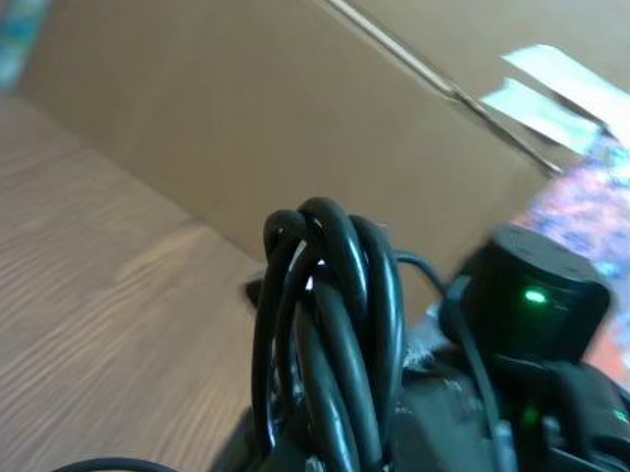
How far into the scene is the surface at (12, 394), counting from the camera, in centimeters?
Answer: 48.5 cm.
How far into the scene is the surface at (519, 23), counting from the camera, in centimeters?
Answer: 68.4 cm.
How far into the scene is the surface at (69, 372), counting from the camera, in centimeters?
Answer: 53.4 cm.
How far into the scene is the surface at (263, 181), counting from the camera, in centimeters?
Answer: 85.1 cm.
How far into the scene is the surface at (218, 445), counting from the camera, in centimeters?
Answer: 56.2 cm.
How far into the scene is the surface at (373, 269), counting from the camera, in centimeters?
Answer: 8.7 cm.
